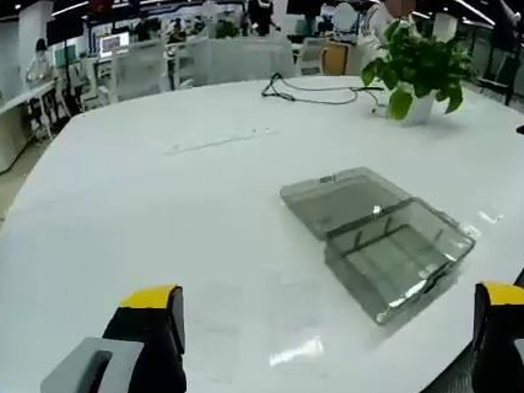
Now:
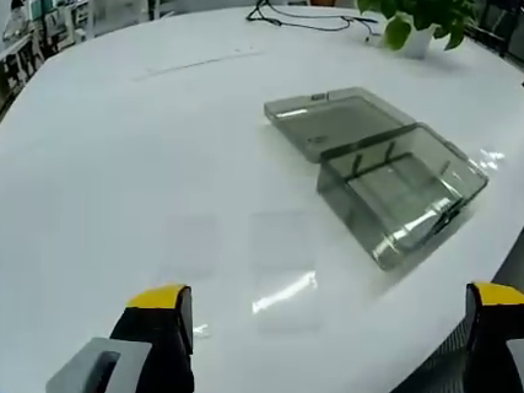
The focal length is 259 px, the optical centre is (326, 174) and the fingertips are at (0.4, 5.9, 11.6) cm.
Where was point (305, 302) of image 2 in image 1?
[312, 354]
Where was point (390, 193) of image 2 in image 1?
[389, 262]
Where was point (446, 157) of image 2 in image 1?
[439, 226]
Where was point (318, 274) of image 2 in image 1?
[324, 331]
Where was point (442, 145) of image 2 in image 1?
[435, 216]
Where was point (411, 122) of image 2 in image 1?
[407, 197]
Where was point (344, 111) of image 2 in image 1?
[349, 189]
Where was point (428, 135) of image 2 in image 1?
[422, 208]
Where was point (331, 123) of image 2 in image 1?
[337, 202]
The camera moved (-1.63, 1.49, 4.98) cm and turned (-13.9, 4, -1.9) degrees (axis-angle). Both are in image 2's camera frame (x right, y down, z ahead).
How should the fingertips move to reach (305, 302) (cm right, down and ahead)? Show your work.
Match in image 1: (312, 354)
Lens distortion: too large to triangulate
Depth by eye: about 17.8 cm
Right of the camera: about -1.6 cm
Down from the camera: about 9.7 cm
Offset = (right, down, depth) - fingertips = (-1.6, 9.7, 17.8) - (0.4, 5.9, 11.6) = (-2.0, 3.8, 6.2) cm
Between the fingers? no
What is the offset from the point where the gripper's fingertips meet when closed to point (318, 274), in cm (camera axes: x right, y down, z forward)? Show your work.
Match in image 1: (324, 331)
Lens distortion: too large to triangulate
Depth by eye: about 19.7 cm
Right of the camera: about -0.7 cm
Down from the camera: about 8.0 cm
Offset = (right, down, depth) - fingertips = (-0.7, 8.0, 19.7) - (0.4, 5.9, 11.6) = (-1.1, 2.1, 8.1) cm
Between the fingers? no
